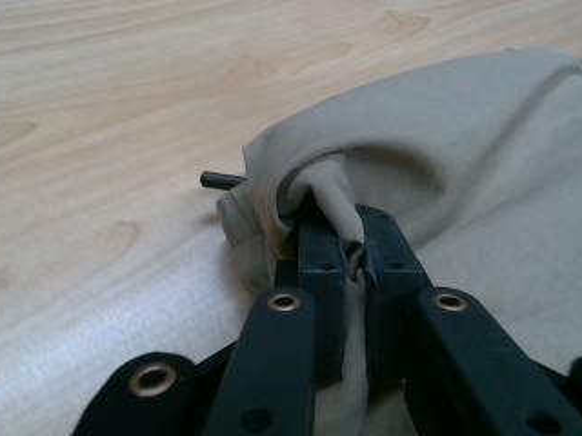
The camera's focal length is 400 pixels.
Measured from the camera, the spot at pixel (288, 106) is 19.1 cm away.
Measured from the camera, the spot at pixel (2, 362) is 11.6 cm away.
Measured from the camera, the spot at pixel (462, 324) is 6.4 cm away.
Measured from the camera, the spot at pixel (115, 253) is 13.9 cm away.
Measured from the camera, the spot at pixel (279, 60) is 20.8 cm away.
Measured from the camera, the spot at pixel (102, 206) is 14.8 cm away.
